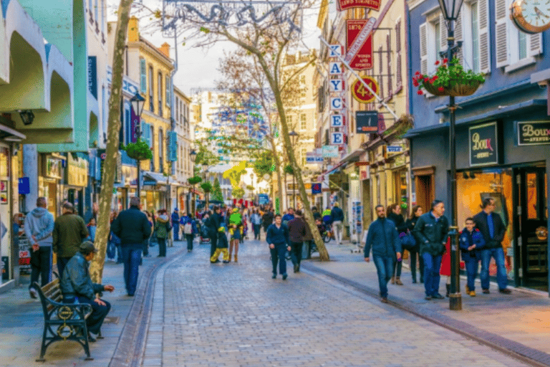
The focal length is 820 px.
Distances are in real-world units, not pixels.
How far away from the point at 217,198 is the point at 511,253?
6402 centimetres

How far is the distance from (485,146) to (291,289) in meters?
5.03

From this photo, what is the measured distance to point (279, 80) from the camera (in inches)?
1437

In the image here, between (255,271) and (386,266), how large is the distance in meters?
8.63

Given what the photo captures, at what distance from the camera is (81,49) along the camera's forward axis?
69.5 ft

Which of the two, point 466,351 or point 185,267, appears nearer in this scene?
point 466,351

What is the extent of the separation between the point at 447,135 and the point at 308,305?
678 cm

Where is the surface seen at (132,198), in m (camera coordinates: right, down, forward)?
(-2.91, 0.31, 16.78)

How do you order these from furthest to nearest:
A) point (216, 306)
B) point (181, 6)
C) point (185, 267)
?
point (185, 267), point (181, 6), point (216, 306)

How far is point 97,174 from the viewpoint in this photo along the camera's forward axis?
3033 cm

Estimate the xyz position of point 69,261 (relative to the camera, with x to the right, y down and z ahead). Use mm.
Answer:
(-2431, 929, 9766)

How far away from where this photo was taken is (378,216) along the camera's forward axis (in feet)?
50.1

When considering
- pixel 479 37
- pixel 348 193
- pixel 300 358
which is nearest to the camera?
pixel 300 358

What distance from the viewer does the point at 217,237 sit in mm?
26094

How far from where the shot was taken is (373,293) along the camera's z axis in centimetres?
1634

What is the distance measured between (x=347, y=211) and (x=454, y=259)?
98.8ft

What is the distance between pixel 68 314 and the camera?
358 inches

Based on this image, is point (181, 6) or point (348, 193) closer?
point (181, 6)

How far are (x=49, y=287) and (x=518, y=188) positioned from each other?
9808 millimetres

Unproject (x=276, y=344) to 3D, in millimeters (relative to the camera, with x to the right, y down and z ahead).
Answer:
(14, 2044, 10477)

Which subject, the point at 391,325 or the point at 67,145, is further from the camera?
the point at 67,145

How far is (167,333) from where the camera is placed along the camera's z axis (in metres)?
11.6

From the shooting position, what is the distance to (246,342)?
10641 mm
